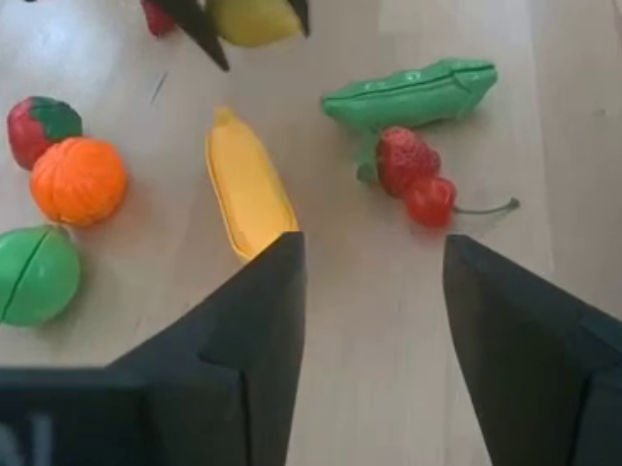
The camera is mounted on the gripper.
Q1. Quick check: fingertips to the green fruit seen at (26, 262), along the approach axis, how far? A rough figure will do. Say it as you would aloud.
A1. thirteen centimetres

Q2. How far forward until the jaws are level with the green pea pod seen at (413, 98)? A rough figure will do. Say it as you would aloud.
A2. nineteen centimetres

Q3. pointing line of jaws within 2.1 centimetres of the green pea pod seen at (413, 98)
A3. nope

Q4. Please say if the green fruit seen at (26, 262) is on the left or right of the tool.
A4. left

